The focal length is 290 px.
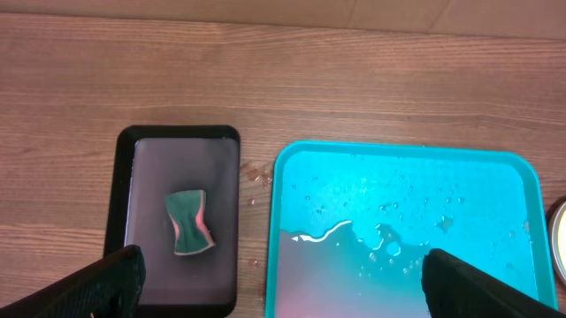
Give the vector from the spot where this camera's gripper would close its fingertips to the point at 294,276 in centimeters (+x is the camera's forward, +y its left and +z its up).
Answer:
(32.9, -1.6, -13.8)

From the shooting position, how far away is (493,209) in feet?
1.47

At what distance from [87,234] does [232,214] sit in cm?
22.3

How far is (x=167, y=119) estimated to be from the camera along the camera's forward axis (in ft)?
1.57

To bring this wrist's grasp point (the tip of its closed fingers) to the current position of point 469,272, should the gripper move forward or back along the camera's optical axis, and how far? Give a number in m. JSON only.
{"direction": "back", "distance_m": 0.020}

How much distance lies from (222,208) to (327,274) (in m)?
0.19

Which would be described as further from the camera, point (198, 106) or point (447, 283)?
point (198, 106)

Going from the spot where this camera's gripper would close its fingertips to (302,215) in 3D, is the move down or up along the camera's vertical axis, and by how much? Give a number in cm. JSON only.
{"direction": "down", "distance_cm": 5.3}

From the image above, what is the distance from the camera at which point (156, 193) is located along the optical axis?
0.45 meters

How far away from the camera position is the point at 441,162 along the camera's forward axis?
46.3 cm

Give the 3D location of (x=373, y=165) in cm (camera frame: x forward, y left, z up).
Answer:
(46.1, -14.4, -0.9)

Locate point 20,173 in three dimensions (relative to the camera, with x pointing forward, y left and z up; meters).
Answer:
(0.456, 0.422, -0.022)

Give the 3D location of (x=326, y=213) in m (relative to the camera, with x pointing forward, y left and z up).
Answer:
(0.444, -0.066, -0.083)

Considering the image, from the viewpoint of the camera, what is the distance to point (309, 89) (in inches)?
19.41

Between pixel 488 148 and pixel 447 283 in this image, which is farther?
pixel 488 148

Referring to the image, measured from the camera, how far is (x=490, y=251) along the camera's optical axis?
43.3 cm

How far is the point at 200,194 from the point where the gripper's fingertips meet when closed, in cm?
35.1

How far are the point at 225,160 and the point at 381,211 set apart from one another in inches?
10.19

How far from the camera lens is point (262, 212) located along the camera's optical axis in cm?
44.6

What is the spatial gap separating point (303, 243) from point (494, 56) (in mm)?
475

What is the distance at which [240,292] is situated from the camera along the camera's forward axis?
0.42 meters

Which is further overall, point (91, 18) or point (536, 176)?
point (91, 18)

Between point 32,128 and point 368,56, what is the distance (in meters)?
0.58

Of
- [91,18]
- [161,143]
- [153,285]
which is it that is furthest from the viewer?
[91,18]

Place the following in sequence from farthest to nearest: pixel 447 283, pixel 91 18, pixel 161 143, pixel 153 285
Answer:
1. pixel 91 18
2. pixel 161 143
3. pixel 153 285
4. pixel 447 283

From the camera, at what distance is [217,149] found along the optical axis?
18.29 inches

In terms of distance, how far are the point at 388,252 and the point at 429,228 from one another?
0.244 ft
